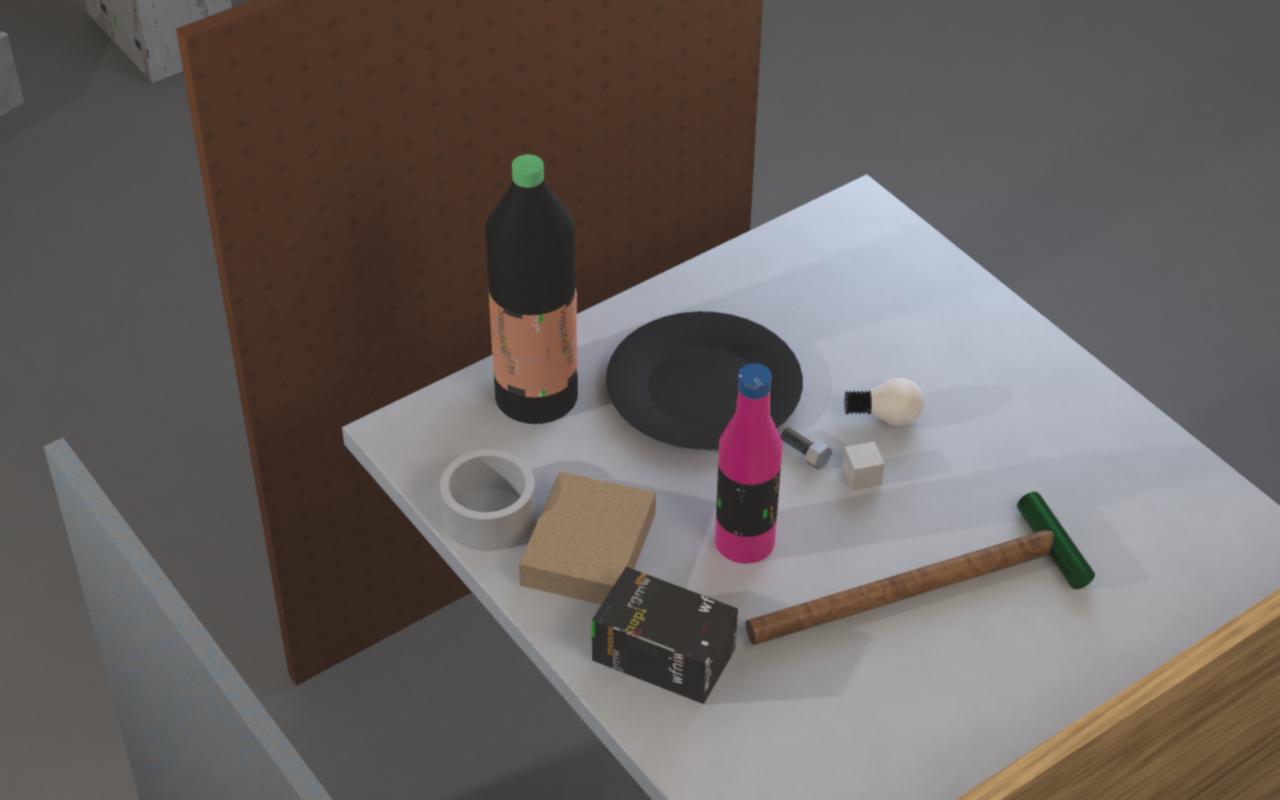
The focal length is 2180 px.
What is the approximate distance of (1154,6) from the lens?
12.997 ft

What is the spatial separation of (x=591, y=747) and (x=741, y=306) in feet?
2.29

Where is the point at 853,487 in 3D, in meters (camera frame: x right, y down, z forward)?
(0.216, 0.089, 2.208)

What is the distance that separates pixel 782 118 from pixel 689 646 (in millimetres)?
1881

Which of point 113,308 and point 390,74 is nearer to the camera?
point 390,74

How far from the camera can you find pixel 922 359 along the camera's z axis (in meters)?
2.35

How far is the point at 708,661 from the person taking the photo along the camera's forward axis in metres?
1.98

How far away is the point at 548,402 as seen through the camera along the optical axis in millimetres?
2255

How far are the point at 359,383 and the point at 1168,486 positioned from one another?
37.43 inches

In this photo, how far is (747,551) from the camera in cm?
212.9

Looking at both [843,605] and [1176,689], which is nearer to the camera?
[1176,689]

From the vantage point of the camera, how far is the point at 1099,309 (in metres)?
3.39

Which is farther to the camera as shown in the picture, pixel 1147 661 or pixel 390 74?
pixel 390 74

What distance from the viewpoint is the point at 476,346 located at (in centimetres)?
267.6

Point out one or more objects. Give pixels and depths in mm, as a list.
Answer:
- block (863, 466): 2191 mm

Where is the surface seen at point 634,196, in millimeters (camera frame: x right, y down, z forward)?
(-7, -251, 2688)

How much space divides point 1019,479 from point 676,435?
0.35m

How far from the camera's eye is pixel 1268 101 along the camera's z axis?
376.4 centimetres
